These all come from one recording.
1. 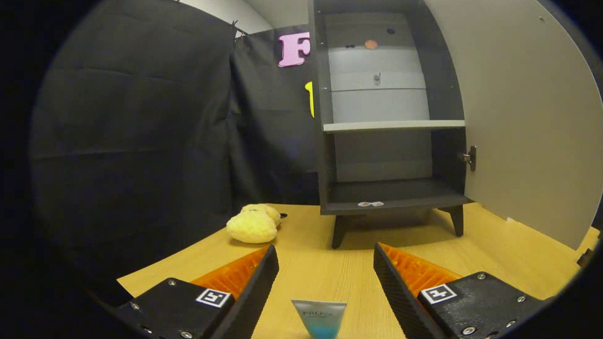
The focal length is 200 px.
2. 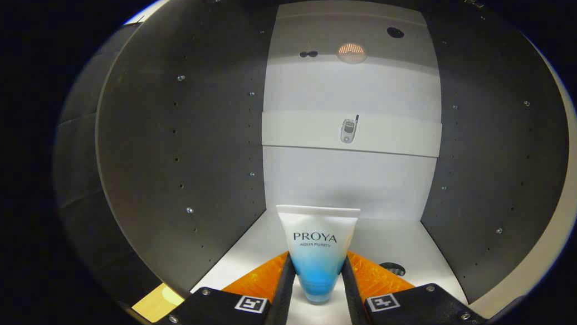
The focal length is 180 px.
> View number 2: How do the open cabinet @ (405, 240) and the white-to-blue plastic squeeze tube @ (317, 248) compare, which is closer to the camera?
the white-to-blue plastic squeeze tube
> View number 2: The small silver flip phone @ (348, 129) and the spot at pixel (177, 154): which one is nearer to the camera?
the spot at pixel (177, 154)
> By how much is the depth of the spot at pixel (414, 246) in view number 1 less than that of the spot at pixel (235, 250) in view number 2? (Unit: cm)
8.1 cm
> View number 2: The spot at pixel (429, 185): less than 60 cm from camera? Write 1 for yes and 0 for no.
1
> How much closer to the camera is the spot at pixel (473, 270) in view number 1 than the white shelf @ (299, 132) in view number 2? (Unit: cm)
23.9 cm
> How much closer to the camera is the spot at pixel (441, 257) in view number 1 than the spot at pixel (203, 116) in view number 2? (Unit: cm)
6.4 cm
